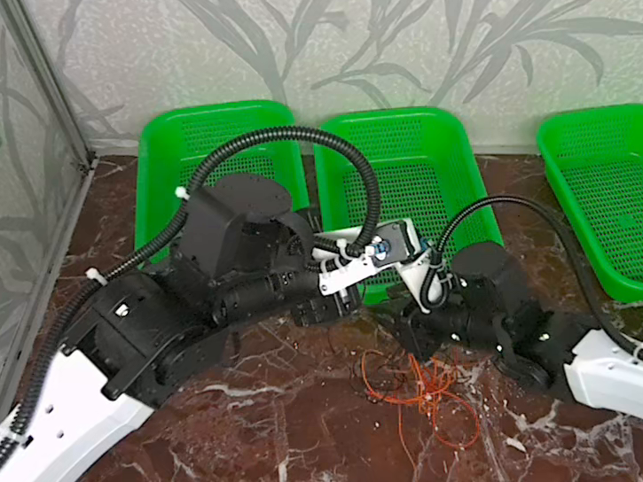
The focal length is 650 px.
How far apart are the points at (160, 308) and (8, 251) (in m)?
0.731
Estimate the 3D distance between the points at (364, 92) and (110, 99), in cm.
46.2
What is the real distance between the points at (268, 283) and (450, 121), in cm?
73.4
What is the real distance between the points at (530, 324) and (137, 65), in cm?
81.2
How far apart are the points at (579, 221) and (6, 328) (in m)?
0.915
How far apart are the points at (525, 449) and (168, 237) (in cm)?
62.2
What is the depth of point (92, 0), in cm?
103.1
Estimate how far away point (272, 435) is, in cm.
89.4
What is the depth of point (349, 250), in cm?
49.7
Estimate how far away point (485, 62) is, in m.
1.142
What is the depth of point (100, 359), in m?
0.427
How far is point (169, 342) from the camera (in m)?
0.428
